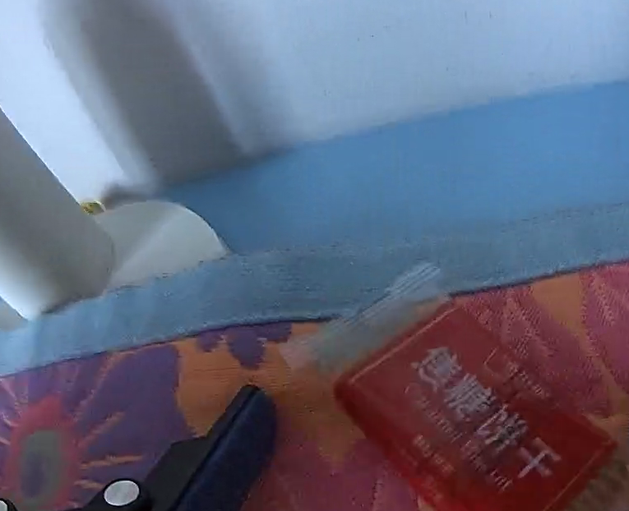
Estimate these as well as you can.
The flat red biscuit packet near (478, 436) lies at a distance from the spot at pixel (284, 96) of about 0.148 m.
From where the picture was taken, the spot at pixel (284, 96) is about 0.197 m away.
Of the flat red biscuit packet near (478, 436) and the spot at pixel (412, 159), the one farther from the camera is the spot at pixel (412, 159).
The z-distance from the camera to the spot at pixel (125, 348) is 0.150 m.
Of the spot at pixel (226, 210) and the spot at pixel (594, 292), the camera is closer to the spot at pixel (594, 292).
